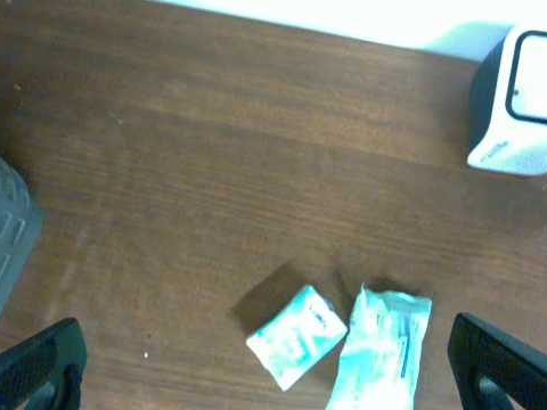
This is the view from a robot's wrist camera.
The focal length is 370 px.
Query: width check, the packet at (300, 335) vs 110 mm: is it wider
Reply YES or NO.
Result: NO
Query: Work out how long the packet at (300, 335) is. Roughly is fine.
Result: 76 mm
